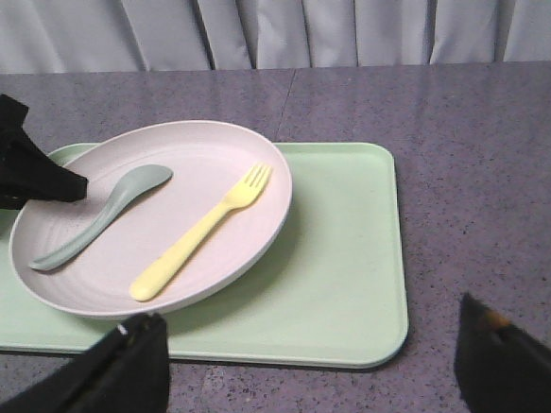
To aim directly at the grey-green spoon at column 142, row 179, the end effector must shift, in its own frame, down.
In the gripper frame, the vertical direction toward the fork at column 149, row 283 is down.
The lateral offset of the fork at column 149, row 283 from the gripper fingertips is 12 cm to the left.
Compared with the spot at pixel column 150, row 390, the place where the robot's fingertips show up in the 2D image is higher.
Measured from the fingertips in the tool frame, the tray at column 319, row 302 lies 1 cm to the right, 11 cm down and 20 cm forward.
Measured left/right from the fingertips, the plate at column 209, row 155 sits 10 cm to the left.
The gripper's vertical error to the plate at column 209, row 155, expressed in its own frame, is 4 cm down.
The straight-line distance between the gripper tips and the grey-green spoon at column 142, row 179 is 38 cm.
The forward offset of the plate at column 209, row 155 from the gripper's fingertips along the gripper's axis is 37 cm.
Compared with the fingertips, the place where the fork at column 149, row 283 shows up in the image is higher.
